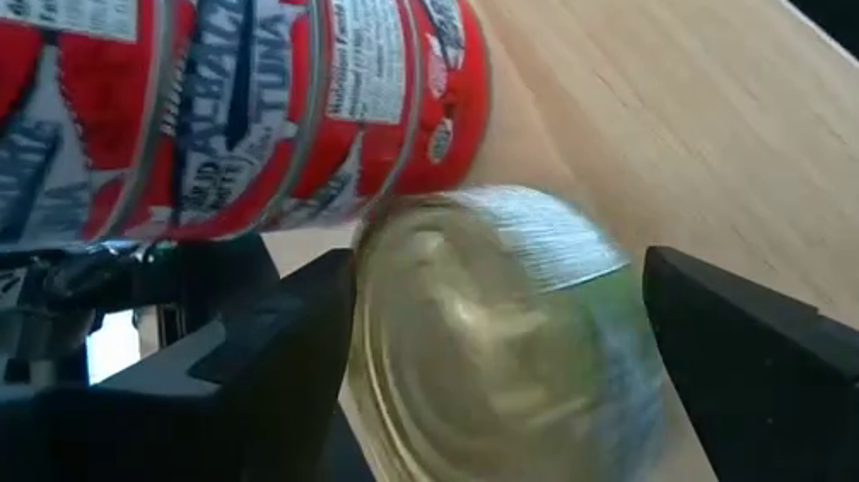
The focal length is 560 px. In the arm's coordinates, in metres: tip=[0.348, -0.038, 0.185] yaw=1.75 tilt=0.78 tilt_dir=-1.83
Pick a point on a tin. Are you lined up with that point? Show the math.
Tin: at (46, 19)
Spot straight below the gripper: (540, 262)
Gap right in the picture: about -0.036 m
Gap up in the picture: about 0.043 m
Picture right, in the arm's axes = (cos(yaw), sin(yaw)) = (cos(1.75), sin(1.75)) = (-0.178, 0.984)
Picture up, in the arm's axes = (-sin(yaw), cos(yaw)) = (-0.984, -0.178)
Move = gap right * picture right + gap up * picture up = -0.036 * (-0.178, 0.984) + 0.043 * (-0.984, -0.178) = (-0.036, -0.043) m
Target = tip + move = (0.348, -0.038) + (-0.036, -0.043) = (0.312, -0.081) m
Distance to move = sqrt((-0.036)^2 + (-0.043)^2) = 0.056 m
Lined up (within 0.02 m)? 0.056 >= 0.02, so no
